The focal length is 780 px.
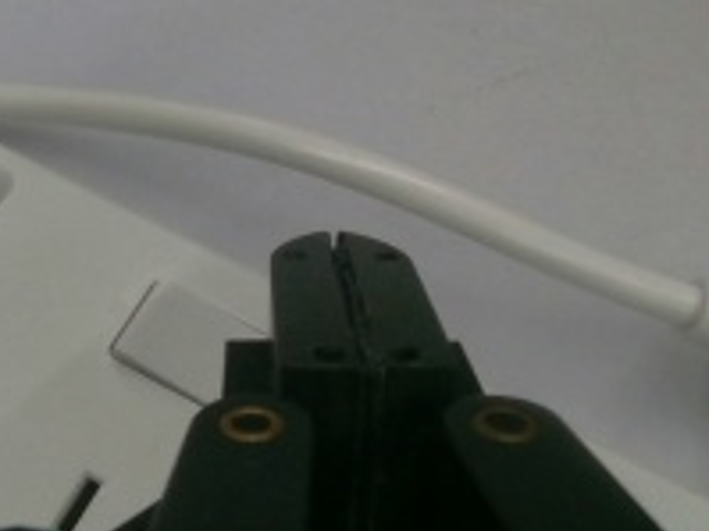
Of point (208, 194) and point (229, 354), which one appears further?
point (208, 194)

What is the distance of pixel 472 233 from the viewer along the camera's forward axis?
0.13 meters

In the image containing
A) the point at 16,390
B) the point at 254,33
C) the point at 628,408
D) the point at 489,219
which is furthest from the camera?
the point at 254,33

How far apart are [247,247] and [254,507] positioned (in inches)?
3.71

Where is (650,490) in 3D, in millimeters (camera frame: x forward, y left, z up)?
(112, -40, -31)

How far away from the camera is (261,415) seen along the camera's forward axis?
0.237 feet

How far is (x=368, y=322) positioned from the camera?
0.09m

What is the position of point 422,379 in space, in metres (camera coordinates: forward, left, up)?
(0.078, -0.006, -0.011)

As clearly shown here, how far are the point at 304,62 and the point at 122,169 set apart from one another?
49 mm

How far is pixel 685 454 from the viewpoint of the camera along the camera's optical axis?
5.78 inches

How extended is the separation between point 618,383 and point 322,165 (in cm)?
7.0

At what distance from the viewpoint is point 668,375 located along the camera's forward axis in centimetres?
15.4

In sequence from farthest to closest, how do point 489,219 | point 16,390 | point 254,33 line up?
point 254,33
point 489,219
point 16,390

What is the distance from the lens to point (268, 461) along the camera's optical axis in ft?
0.22

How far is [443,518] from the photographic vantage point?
0.247 ft

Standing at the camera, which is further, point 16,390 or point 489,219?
point 489,219

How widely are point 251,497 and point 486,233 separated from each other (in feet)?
0.25

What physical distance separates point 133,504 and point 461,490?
49 millimetres

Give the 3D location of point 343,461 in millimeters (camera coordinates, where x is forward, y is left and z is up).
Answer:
(79, 1, -20)

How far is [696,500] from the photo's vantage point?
0.11 m

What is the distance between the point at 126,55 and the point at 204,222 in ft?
0.15

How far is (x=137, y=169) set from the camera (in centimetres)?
15.4

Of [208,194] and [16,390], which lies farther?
[208,194]
